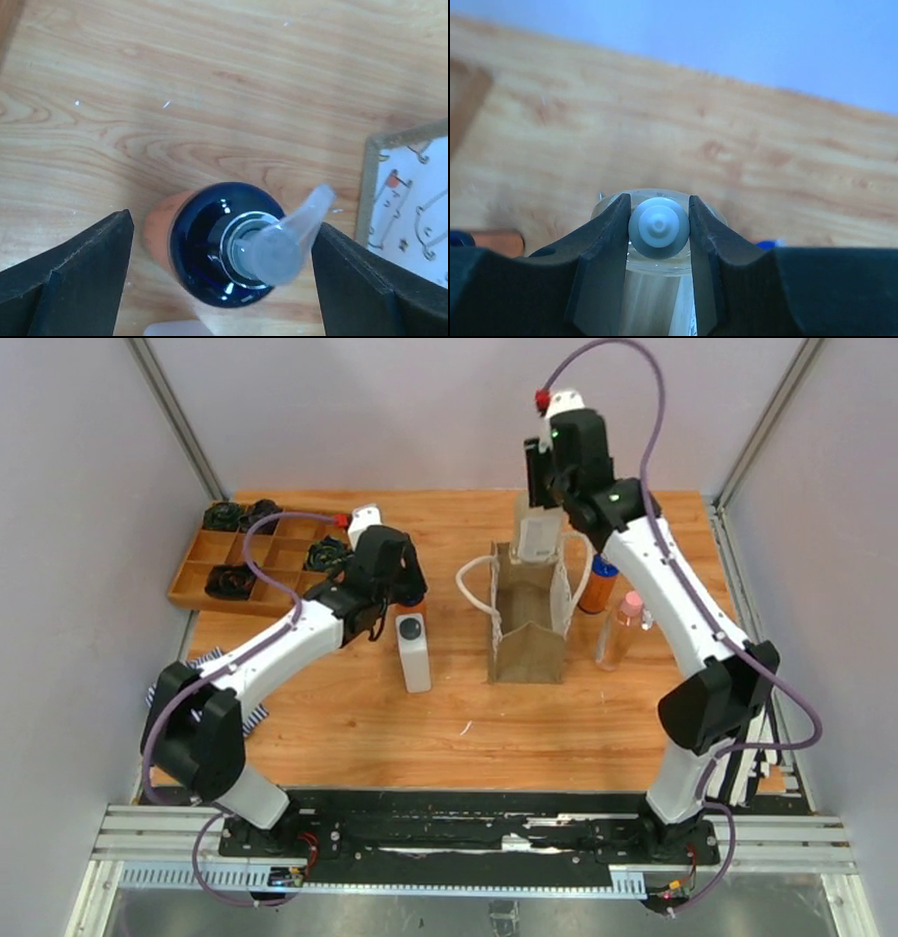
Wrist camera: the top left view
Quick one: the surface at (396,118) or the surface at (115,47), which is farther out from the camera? the surface at (396,118)
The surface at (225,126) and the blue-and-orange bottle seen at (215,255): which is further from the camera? the surface at (225,126)
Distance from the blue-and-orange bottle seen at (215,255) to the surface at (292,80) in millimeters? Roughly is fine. 223 mm
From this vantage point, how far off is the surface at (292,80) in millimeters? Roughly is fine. 342 mm
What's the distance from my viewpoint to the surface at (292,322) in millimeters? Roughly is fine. 319 mm
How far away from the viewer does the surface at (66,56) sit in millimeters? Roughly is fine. 293 mm
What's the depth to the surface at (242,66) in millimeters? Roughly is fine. 330 mm
